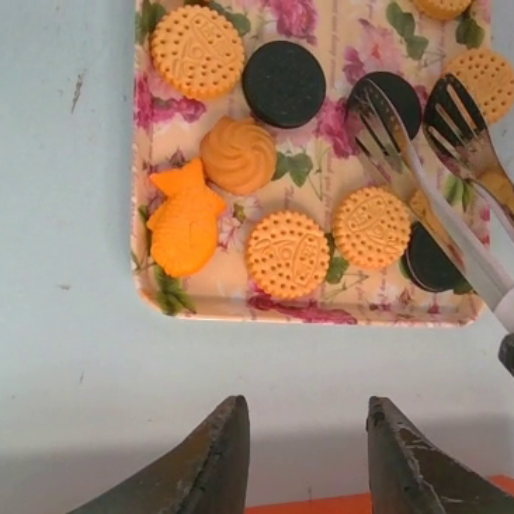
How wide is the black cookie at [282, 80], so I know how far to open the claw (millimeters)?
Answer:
46mm.
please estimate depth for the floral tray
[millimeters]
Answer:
359mm.
